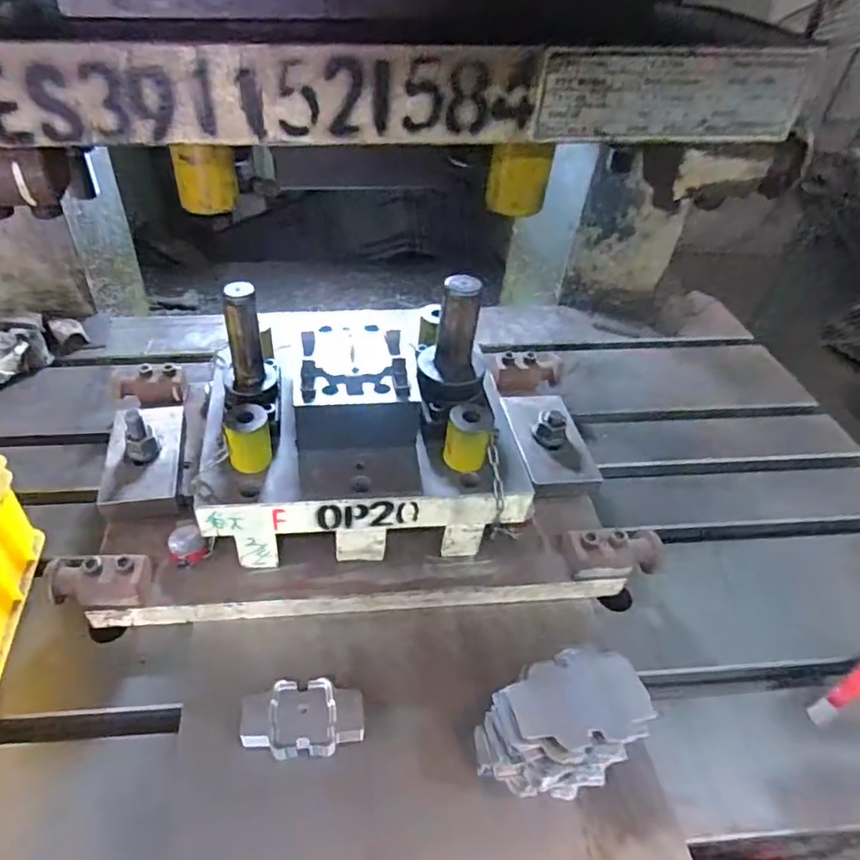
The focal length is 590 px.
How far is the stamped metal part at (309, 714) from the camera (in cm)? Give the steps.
Endpoints: (240, 722), (365, 714)
Actual size ≈ 10.8 cm
Apparent size = √((365 - 240)² + (722 - 714)²) = 125 px
Depth = focal length × actual size / apparent size = 590 × 10.8 / 125 = 51.0 cm
